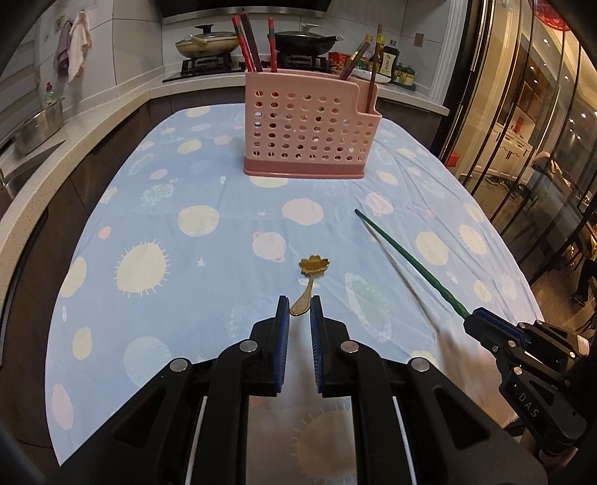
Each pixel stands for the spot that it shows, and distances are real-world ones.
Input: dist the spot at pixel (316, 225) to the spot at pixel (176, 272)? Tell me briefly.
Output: About 0.158 metres, straight-line.
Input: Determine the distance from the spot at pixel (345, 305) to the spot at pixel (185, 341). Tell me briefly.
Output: 0.142 metres or so.
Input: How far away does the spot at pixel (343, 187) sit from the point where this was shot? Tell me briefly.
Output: About 0.315 metres.
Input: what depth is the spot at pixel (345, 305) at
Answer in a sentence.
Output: The camera is 0.197 metres from the spot at pixel (345, 305).
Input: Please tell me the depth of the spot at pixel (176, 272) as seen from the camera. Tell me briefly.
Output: 0.197 metres.
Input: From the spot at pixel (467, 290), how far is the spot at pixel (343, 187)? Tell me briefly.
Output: Close to 0.219 metres.
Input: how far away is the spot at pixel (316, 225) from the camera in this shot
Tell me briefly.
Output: Somewhere near 0.259 metres.
